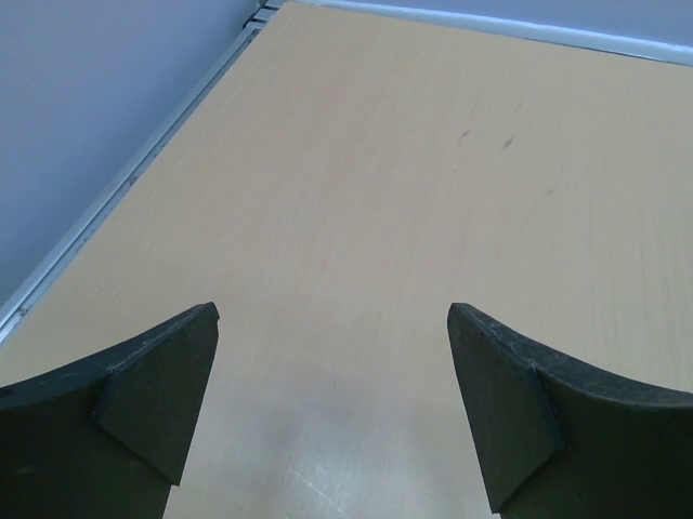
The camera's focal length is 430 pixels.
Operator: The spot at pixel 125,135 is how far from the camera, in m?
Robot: 0.35 m or so.
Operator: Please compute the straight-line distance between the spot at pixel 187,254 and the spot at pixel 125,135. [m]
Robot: It comes to 0.15 m.
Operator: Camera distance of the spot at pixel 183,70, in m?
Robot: Roughly 0.39 m from the viewpoint.
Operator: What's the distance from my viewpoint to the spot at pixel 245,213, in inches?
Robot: 11 in.
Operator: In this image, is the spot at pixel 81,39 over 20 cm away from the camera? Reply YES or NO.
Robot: YES
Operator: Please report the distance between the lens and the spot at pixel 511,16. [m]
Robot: 0.44 m, roughly.
